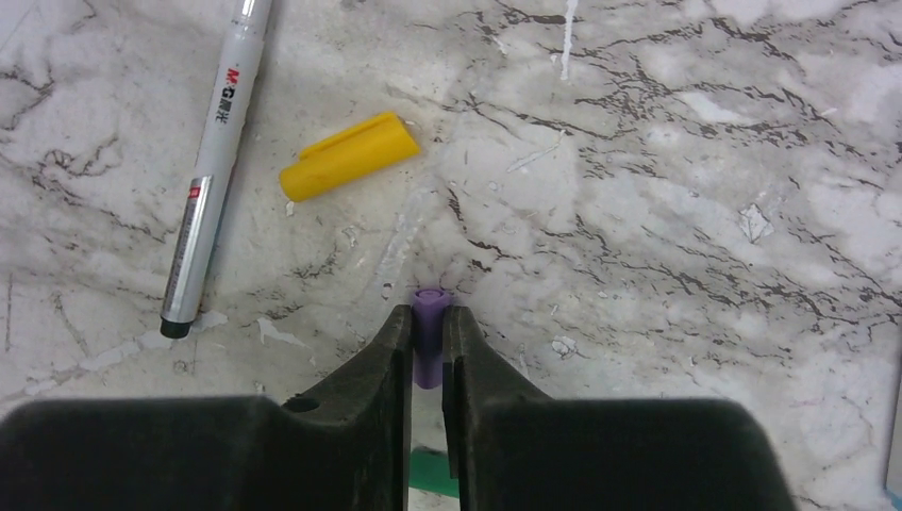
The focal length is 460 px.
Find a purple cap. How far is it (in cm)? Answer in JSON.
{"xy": [428, 303], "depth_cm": 14.2}
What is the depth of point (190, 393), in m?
0.17
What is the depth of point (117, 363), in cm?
16.7
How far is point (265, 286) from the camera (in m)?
0.15
